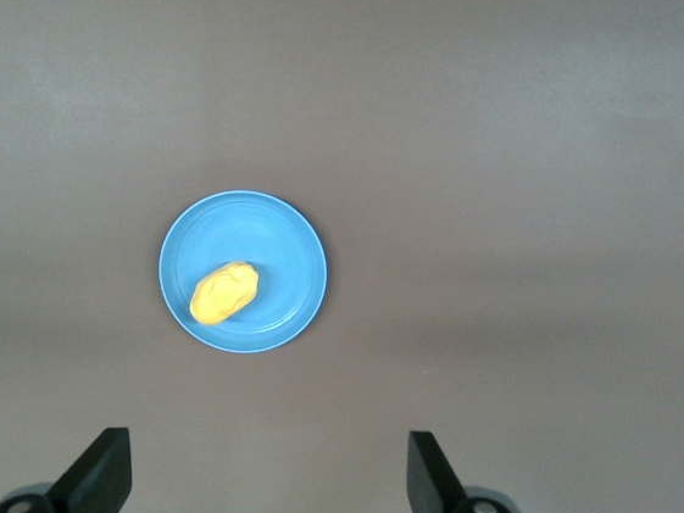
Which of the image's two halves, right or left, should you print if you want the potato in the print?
left

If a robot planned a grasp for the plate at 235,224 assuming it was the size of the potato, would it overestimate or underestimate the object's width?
underestimate

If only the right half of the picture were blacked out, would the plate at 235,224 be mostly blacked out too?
no

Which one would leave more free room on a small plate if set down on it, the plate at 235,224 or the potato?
the potato

